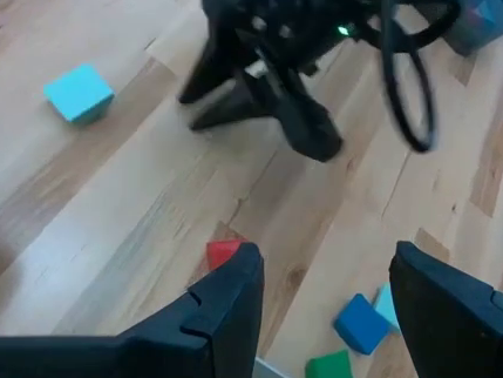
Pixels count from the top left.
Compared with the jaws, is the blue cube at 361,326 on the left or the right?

right

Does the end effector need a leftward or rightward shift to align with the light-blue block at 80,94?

left

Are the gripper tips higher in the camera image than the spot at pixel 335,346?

yes

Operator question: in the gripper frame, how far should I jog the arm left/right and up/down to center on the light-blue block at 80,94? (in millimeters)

left 158 millimeters; up 33 millimeters

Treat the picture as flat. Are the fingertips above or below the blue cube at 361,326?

above

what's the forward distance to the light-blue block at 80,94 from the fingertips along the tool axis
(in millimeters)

around 175 millimeters

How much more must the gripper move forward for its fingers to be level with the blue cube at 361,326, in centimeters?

around 15.1 centimeters

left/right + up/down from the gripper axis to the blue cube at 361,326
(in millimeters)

right 45 millimeters; down 144 millimeters

